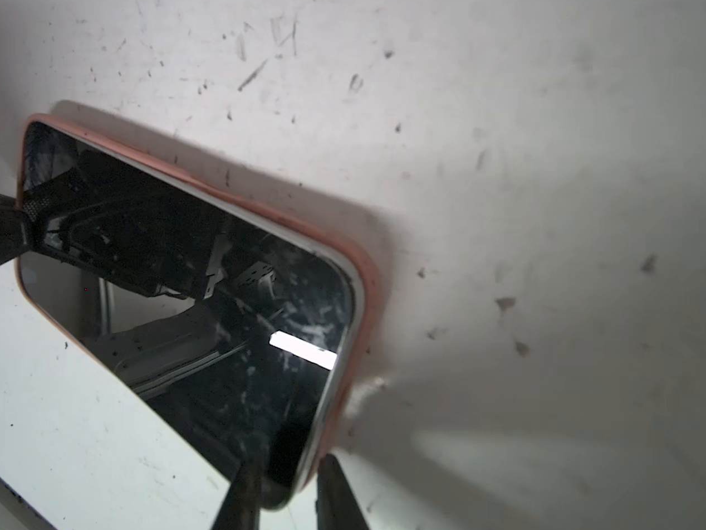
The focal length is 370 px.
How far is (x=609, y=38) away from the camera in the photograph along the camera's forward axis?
7.6 cm

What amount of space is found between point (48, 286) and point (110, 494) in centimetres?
9.0

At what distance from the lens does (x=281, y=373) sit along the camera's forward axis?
97mm

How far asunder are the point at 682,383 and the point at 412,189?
61mm

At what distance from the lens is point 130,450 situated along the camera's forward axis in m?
0.142

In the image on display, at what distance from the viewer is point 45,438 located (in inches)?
6.46

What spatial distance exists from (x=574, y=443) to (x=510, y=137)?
0.062 m

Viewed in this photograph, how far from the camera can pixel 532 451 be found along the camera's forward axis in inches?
3.67

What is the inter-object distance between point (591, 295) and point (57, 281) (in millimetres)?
168

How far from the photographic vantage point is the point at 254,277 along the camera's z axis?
94 mm

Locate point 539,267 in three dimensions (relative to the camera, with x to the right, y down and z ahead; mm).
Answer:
(37, 0, 86)

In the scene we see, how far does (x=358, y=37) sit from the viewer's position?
88mm

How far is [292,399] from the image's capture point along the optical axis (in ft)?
0.318

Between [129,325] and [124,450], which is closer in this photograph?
[129,325]

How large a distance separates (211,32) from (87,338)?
0.112m

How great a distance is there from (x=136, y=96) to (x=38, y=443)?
0.173 m

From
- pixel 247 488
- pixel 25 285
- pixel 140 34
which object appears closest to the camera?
pixel 247 488

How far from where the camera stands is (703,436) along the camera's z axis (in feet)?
0.272

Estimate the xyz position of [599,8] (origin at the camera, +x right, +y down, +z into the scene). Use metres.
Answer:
(0.043, -0.043, 0.076)

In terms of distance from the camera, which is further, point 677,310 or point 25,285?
point 25,285

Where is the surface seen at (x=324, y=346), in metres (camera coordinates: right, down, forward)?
(-0.008, 0.018, 0.091)

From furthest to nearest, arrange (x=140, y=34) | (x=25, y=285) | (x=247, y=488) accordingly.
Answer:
(x=25, y=285) > (x=140, y=34) > (x=247, y=488)
